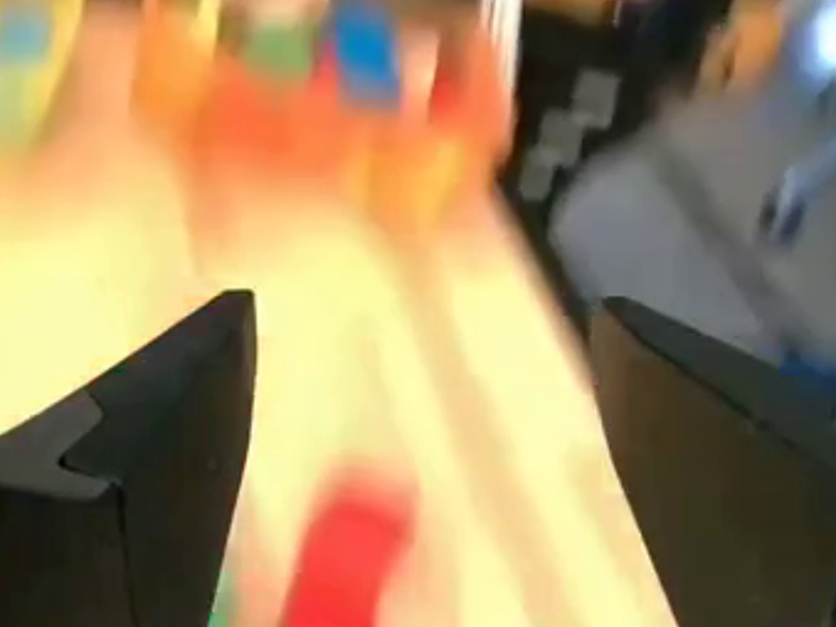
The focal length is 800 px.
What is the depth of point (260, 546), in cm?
26.9
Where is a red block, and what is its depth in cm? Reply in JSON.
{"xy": [351, 546], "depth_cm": 25.5}
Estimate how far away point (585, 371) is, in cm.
39.4
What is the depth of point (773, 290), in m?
2.033
